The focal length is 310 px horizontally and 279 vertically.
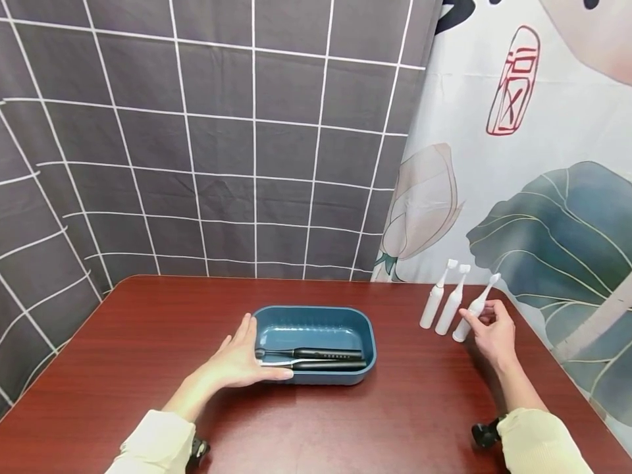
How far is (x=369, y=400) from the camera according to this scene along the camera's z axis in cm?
54.9

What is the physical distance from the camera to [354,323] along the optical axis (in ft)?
2.100

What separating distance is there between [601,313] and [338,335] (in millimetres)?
497

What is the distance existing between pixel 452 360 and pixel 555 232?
38.4cm

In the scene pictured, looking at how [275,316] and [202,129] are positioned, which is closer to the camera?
[202,129]

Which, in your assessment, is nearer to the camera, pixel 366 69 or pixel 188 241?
pixel 366 69

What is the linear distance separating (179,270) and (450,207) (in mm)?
683

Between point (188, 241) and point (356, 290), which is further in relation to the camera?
point (356, 290)

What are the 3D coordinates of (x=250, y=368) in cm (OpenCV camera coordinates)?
(-10.3, 23.0, 48.8)

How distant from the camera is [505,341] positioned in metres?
0.534

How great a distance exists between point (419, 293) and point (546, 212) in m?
0.356

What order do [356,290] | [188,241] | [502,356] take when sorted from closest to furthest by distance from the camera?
[502,356] < [188,241] < [356,290]

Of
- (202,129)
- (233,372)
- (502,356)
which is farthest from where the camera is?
(202,129)

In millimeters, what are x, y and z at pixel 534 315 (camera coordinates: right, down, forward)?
(511, 203, 712)

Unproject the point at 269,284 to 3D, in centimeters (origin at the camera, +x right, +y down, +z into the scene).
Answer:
(-12.2, 13.8, 81.6)

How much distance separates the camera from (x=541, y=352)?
64.6cm

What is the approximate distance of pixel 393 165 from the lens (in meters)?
0.644

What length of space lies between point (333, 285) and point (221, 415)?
1.383 ft

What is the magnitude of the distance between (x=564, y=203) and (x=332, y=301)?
22.42 inches

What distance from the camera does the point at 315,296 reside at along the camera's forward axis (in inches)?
31.88

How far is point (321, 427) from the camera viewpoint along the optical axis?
500 millimetres

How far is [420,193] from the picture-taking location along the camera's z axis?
0.679m

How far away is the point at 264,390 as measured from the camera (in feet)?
1.810
